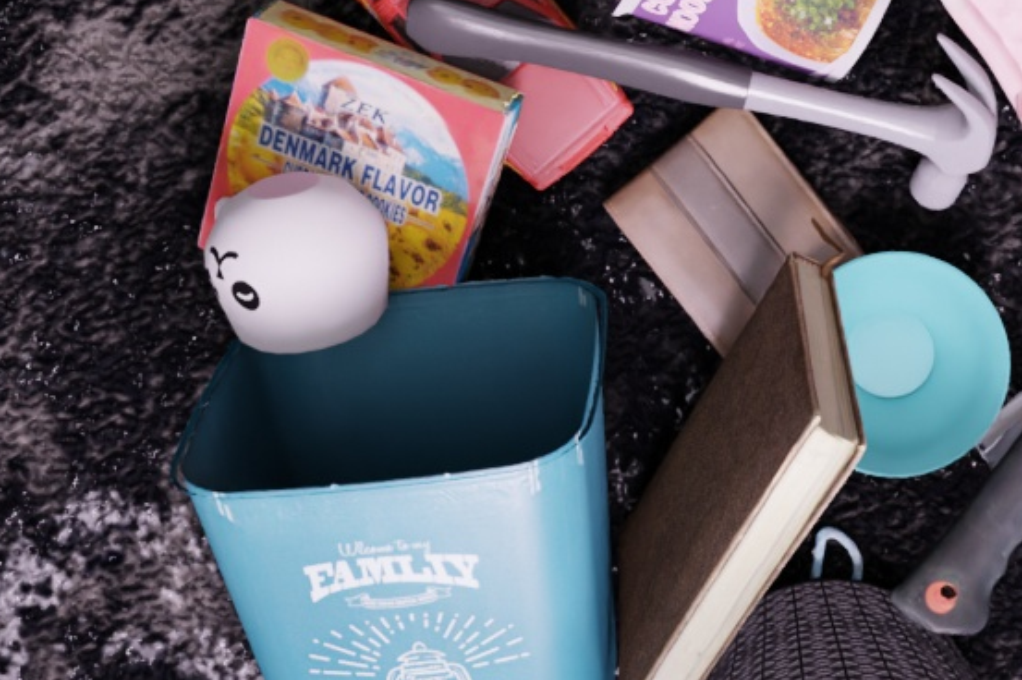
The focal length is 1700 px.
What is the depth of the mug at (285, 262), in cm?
86.8
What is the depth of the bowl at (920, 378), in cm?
93.0
